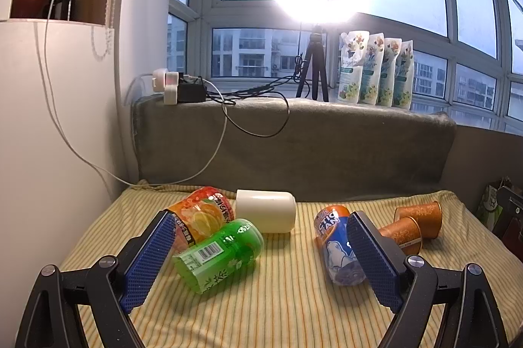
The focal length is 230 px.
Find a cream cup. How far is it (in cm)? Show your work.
Position in the image: (266, 210)
Endpoints: (234, 210), (295, 214)
Span in the image = sqrt((295 - 234)^2 + (214 - 210)^2) = 61 px
Real span ≈ 9.7 cm
Distance = focal length * real span / span in the image = 230 * 9.7 / 61 = 36.6 cm
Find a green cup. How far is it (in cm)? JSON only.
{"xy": [219, 254], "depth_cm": 26.4}
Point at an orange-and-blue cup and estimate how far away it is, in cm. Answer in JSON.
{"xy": [335, 243], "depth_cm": 28.3}
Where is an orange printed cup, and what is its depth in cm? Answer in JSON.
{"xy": [200, 217], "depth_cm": 31.1}
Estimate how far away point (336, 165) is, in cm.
50.9
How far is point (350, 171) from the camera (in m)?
0.51
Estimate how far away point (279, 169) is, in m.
0.51
